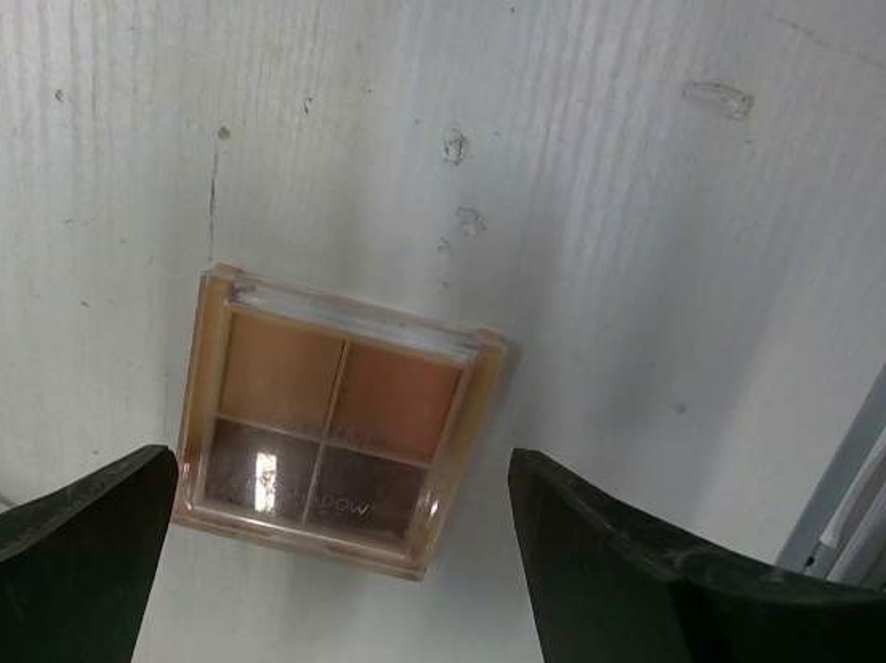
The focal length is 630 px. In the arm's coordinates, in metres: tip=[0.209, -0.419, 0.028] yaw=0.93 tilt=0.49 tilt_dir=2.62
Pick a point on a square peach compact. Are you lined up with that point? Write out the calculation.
Square peach compact: at (335, 409)
Spot straight below the gripper: (341, 450)
Error right in the picture ≈ -0.002 m
Error up in the picture ≈ 0.011 m
Picture right, in the arm's axes = (cos(yaw), sin(yaw)) = (cos(0.93), sin(0.93)) = (0.598, 0.802)
Picture up, in the arm's axes = (-sin(yaw), cos(yaw)) = (-0.802, 0.598)
Move = error right · picture right + error up · picture up = -0.002 · (0.598, 0.802) + 0.011 · (-0.802, 0.598) = (-0.010, 0.005) m
New position = tip + move = (0.209, -0.419) + (-0.010, 0.005) = (0.199, -0.414) m
Distance to move = √((-0.010)² + 0.005²) = 0.011 m
Lined up (within 0.02 m)? 0.011 < 0.02, so yes
